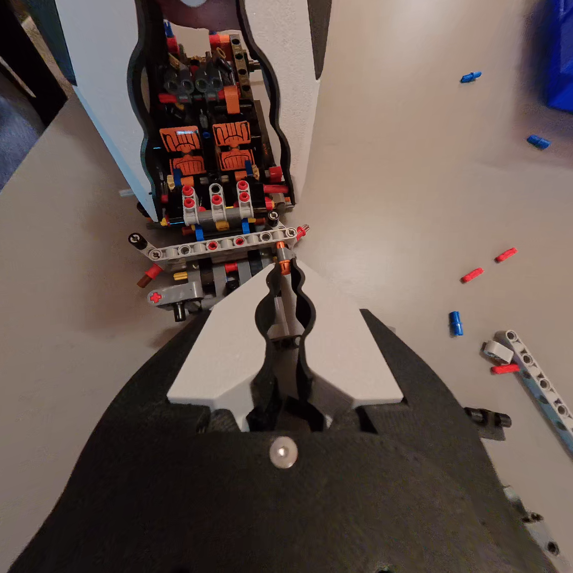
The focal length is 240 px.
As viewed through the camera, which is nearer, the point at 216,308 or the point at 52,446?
the point at 216,308

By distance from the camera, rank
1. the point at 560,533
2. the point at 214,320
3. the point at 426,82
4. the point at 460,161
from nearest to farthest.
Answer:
the point at 214,320 < the point at 560,533 < the point at 460,161 < the point at 426,82

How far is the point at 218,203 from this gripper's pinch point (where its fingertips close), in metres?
0.054

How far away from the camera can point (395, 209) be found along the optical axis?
18.4cm

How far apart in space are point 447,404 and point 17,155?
0.307m

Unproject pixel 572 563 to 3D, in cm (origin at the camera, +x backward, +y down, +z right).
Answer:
(-13.1, 15.1, 15.6)

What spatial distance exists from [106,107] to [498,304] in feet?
0.815

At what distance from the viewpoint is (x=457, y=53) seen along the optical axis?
0.749 ft

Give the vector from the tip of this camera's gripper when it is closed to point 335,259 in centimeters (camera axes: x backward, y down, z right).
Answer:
(-1.9, -0.4, 3.4)

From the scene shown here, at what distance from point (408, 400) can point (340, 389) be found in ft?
0.058

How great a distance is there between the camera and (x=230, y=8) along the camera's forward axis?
4.76 inches

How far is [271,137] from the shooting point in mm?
197

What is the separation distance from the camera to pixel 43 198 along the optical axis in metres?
0.174

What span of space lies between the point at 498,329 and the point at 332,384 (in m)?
0.161

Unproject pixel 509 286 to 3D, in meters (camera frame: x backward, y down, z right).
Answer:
(-0.171, 0.000, 0.159)

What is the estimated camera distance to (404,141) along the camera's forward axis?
20.0 centimetres

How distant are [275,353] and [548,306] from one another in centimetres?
19.3

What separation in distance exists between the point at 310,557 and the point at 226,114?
19.9 centimetres

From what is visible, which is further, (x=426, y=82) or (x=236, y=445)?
(x=426, y=82)

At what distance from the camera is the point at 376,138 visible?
0.200 meters

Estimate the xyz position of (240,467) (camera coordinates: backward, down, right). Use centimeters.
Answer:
(-4.7, 3.5, -0.9)

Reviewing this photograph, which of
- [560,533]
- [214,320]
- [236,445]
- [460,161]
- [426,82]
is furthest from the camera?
[426,82]

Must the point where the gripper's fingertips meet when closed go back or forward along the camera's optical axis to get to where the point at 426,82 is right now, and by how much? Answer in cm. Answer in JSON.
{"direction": "forward", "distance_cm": 6.5}

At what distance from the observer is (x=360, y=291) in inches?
6.54

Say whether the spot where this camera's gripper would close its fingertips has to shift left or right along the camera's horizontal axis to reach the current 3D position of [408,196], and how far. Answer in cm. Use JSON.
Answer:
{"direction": "right", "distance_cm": 9.4}

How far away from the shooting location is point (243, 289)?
10.6 cm

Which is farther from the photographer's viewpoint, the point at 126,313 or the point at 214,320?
the point at 126,313
